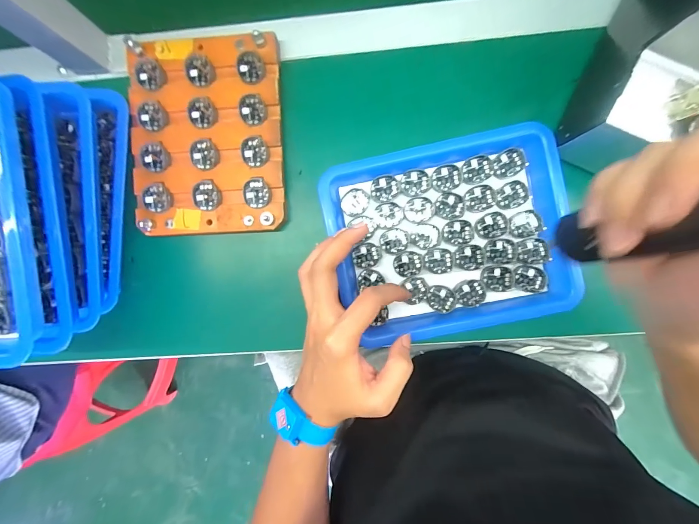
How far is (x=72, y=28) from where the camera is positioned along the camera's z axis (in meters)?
0.283

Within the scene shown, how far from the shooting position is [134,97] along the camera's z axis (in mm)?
302

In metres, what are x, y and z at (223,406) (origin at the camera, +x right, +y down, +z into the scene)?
(-0.465, 0.533, 1.150)

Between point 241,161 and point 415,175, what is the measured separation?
0.551 feet

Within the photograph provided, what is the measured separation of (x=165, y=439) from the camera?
46.02 inches

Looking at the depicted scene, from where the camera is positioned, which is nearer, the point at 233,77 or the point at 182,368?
the point at 233,77

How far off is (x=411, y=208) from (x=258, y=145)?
6.26 inches

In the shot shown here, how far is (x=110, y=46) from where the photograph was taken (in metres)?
0.319

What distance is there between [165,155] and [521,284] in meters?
0.364

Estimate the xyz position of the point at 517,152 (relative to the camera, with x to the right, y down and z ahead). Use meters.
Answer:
(0.157, -0.102, 0.292)

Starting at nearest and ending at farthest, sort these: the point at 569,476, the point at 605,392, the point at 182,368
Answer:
the point at 569,476
the point at 605,392
the point at 182,368

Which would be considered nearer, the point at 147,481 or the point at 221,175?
the point at 221,175

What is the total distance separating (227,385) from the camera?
3.774ft

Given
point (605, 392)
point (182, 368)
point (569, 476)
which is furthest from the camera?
point (182, 368)

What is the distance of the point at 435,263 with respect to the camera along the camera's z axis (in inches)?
11.75

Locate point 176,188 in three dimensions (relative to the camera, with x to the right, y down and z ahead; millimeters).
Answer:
(-171, -72, 307)

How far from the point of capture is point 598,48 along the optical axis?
0.290 metres

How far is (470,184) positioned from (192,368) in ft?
3.887

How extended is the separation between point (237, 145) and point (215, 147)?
22 millimetres

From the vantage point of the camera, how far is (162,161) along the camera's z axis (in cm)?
30.4

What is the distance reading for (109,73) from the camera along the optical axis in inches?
12.82

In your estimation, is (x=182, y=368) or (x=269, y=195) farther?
(x=182, y=368)

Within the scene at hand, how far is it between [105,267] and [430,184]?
1.048ft
